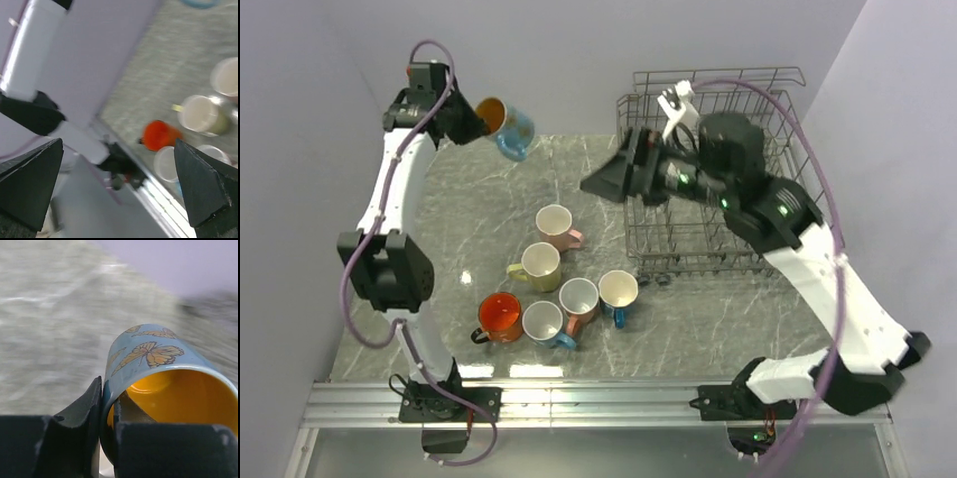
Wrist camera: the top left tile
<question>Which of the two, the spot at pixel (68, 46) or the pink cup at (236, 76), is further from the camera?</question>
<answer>spot at pixel (68, 46)</answer>
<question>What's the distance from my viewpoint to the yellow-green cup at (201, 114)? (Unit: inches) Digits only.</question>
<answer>18.2</answer>
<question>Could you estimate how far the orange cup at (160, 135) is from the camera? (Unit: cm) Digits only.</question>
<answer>57.0</answer>
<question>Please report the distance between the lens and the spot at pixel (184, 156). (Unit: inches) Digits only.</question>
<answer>4.7</answer>
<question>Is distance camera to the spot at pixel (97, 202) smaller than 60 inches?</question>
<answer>Yes.</answer>
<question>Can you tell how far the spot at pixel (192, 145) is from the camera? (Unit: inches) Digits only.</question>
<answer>21.4</answer>
